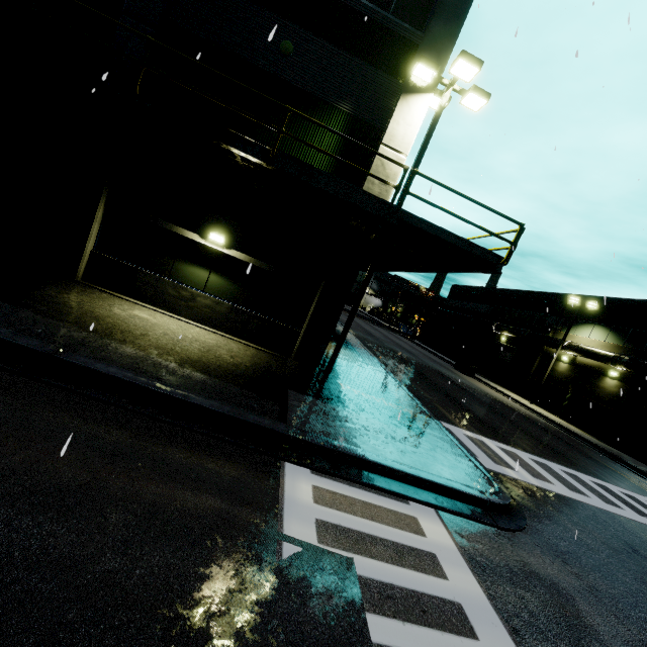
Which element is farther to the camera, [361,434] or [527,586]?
[361,434]

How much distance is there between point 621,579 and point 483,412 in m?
11.2

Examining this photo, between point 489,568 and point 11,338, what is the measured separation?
8165 mm

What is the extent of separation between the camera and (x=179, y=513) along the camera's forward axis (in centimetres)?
360

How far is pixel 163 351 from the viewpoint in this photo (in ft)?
25.6

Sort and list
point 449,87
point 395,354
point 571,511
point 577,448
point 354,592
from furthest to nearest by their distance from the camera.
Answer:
1. point 395,354
2. point 577,448
3. point 449,87
4. point 571,511
5. point 354,592

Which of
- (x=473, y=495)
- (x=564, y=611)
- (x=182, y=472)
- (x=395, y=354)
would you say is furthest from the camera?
(x=395, y=354)

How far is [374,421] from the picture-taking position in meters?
8.21

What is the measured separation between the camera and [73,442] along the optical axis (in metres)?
3.96

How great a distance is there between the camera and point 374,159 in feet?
33.5

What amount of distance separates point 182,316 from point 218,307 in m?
1.21

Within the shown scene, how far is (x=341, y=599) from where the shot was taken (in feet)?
11.1

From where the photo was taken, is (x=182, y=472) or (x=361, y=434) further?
(x=361, y=434)

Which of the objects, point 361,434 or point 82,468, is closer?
point 82,468

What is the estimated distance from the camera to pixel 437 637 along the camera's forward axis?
340cm

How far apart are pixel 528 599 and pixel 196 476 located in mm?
4896

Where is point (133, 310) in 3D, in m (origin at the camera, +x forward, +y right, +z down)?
(9.45, -5.54, -0.37)

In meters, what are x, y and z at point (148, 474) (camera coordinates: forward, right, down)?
(3.95, -2.14, 1.84)

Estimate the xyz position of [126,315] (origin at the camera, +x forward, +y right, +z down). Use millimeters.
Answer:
(8789, -5342, -206)

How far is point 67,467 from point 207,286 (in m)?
7.66

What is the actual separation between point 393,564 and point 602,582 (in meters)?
4.57

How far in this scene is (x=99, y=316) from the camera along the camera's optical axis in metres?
7.92

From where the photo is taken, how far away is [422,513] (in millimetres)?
5551
